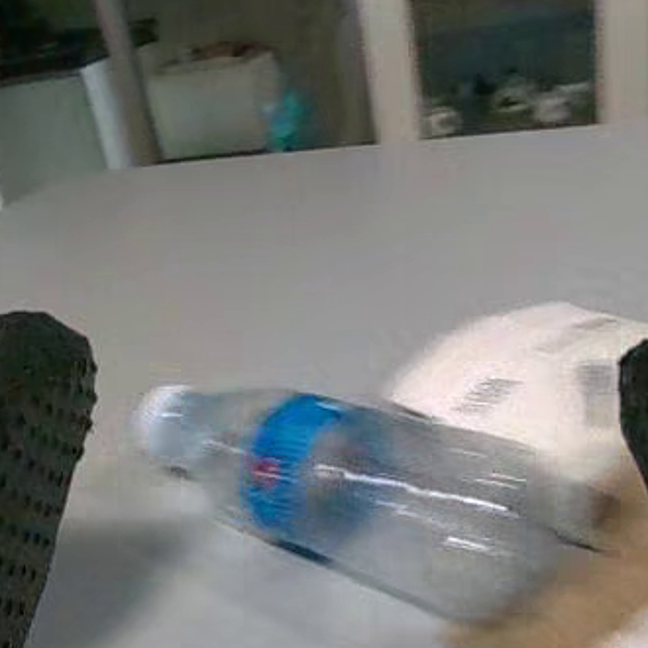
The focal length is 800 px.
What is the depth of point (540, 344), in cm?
30.1
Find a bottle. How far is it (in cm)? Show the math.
Pixel: (427, 509)
Endpoints: (317, 558), (378, 411)
Apparent span = sqrt((378 - 317)**2 + (558 - 411)**2) = 159 px
Real span ~ 5.0 cm
Depth = focal length * real span / apparent span = 800 * 5.0 / 159 = 25.2 cm
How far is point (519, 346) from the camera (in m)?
0.302
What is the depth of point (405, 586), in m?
0.228
